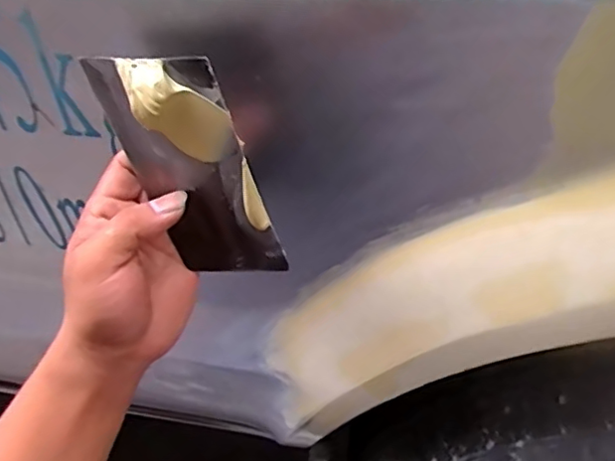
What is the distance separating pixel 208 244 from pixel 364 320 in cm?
12.8

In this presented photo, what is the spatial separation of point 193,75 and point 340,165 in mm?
107

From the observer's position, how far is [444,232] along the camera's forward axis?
13.72 inches

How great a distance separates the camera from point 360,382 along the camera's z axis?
16.94 inches

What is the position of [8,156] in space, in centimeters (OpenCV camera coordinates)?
(-20.0, -5.0, 39.7)

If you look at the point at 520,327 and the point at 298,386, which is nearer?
the point at 520,327

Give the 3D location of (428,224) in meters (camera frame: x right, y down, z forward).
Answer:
(0.073, -0.004, 0.351)

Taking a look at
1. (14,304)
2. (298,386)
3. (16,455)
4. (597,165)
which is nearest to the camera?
(597,165)

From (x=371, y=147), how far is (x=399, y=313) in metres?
0.118

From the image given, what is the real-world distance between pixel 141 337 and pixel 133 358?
0.044 ft

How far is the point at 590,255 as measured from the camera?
0.315m

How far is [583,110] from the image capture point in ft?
0.941

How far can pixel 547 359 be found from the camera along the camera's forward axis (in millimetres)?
437

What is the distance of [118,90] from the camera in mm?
305

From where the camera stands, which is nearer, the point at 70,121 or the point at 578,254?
the point at 578,254

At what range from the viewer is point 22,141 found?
384 millimetres

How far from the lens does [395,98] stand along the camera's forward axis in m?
0.310

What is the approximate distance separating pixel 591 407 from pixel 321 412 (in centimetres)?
20.2

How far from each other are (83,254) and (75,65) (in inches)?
4.50

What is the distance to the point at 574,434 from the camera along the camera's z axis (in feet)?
1.392

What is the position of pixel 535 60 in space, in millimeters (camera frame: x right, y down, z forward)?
(109, -81, 279)

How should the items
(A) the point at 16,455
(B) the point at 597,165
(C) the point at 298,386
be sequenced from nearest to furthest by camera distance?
(B) the point at 597,165
(A) the point at 16,455
(C) the point at 298,386

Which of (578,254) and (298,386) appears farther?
(298,386)
